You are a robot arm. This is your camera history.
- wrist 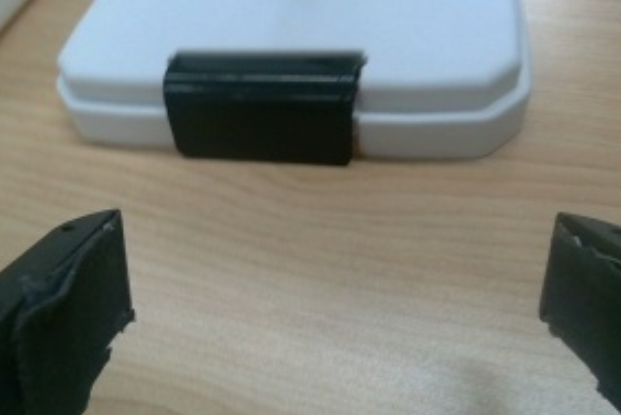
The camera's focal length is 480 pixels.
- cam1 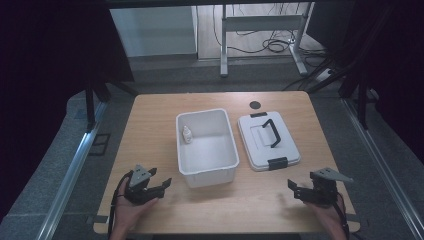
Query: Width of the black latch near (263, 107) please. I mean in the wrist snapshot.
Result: 38 mm.
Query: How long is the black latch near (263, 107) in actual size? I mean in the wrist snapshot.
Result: 67 mm.
